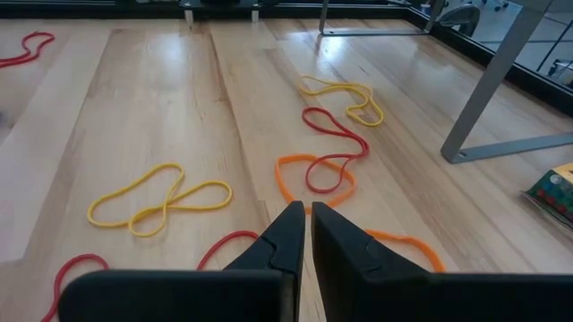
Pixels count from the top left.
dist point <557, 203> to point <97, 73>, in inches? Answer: 17.6 inches.
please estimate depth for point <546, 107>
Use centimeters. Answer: 35.1 centimeters.
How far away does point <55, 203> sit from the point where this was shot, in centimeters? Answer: 19.0 centimeters.
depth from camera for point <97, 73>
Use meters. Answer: 0.319 meters.
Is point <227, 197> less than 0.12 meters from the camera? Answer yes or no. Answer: No.
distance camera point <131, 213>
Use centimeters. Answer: 19.0 centimeters.
